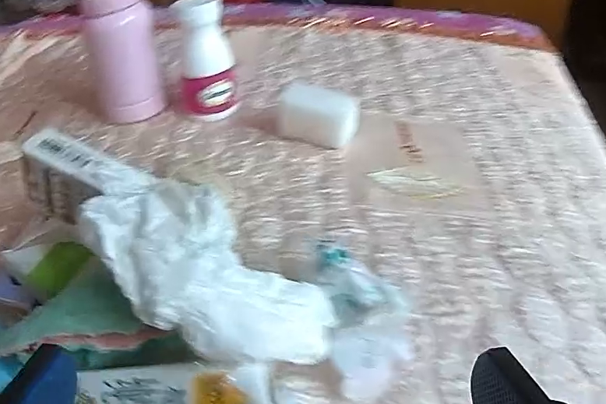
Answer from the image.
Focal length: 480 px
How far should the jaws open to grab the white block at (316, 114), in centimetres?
4.5 cm.
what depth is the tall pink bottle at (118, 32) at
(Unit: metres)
0.377 m.
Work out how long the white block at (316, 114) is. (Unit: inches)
2.6 in.
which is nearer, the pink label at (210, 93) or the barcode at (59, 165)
The barcode.
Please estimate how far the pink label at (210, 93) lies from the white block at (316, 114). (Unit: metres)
0.102 m.
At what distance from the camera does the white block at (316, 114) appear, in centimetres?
35.7 cm.
